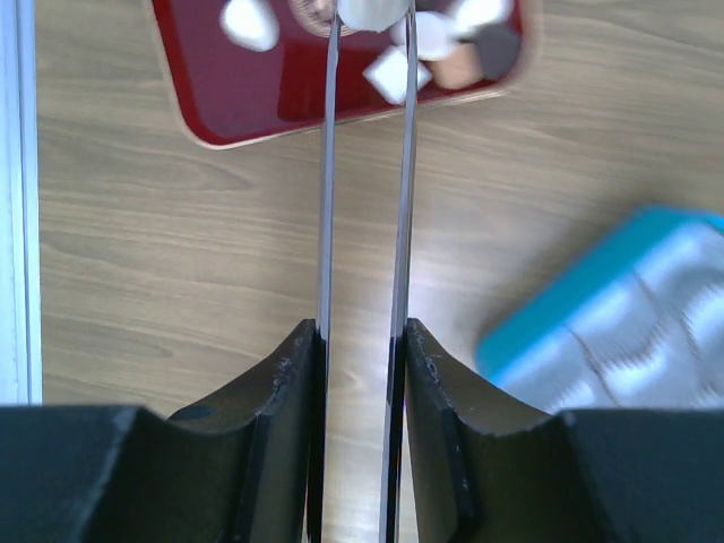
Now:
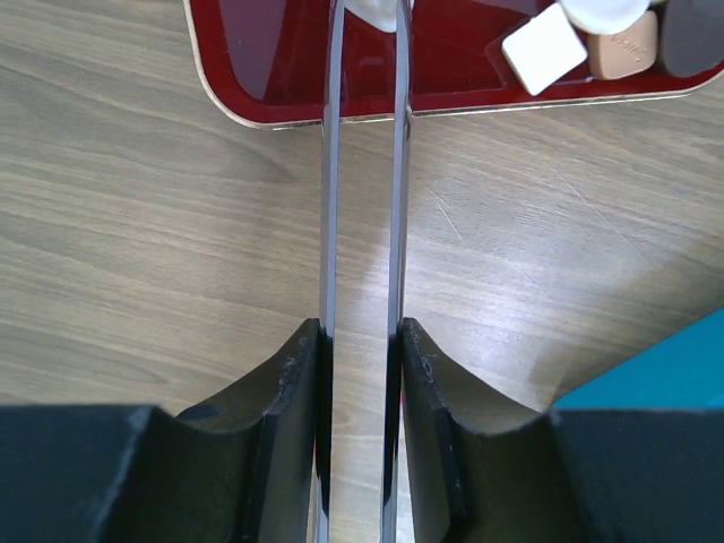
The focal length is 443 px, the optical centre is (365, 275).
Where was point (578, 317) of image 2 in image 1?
[478, 271]
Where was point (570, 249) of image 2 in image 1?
[459, 216]
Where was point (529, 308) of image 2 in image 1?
[440, 267]
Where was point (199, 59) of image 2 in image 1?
[179, 111]
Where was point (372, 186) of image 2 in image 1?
[305, 184]
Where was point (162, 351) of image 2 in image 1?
[168, 329]
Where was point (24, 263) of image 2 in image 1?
[70, 268]
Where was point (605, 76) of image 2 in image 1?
[451, 87]
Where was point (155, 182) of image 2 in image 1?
[157, 199]
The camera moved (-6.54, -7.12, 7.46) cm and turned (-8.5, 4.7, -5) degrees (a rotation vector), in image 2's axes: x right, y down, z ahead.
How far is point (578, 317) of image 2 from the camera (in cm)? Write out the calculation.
Same point in image 1: (478, 271)
Lens distortion: small
Without the rotation = (478, 271) rotated by (8.5, -4.7, 5) degrees = (444, 214)
Parallax in x = 444 - 578 = -134 px
Pixels from centre = 444 - 365 = 79 px
Depth = (focal length * move right - pixels from centre * move ahead) / parallax = (443 * (-6.54) - 79 * 7.46) / (-134) = (-2897.22 - 589.34) / (-134) = -3486.56 / (-134) = 26.0 cm
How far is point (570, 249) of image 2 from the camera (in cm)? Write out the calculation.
Same point in image 1: (459, 216)
Lens distortion: small
Without the rotation = (459, 216) rotated by (8.5, -4.7, 5) degrees = (432, 156)
Parallax in x = 432 - 570 = -138 px
Pixels from centre = 432 - 365 = 67 px
Depth = (focal length * move right - pixels from centre * move ahead) / parallax = (443 * (-6.54) - 67 * 7.46) / (-138) = (-2897.22 - 499.82) / (-138) = -3397.04 / (-138) = 24.6 cm
